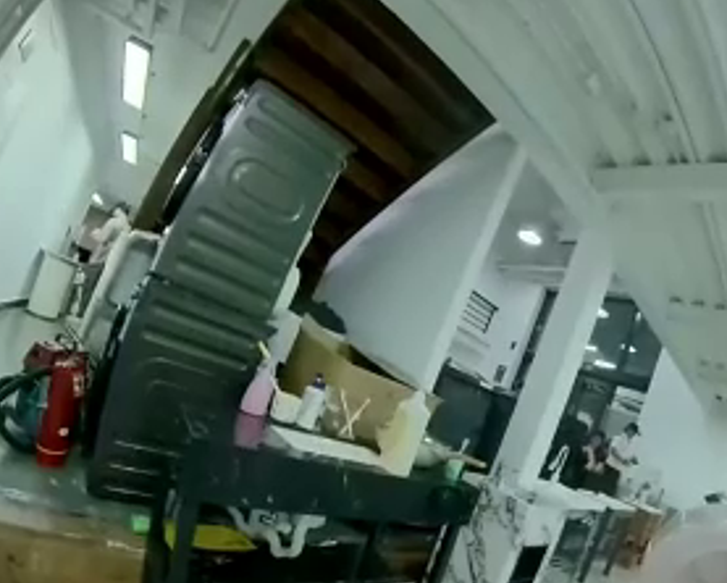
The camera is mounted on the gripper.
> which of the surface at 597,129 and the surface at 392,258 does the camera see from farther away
The surface at 392,258.
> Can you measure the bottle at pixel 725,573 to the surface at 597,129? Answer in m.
2.65 metres.
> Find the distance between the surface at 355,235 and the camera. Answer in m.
3.15 metres.
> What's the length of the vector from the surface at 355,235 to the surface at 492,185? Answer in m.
1.16 metres.
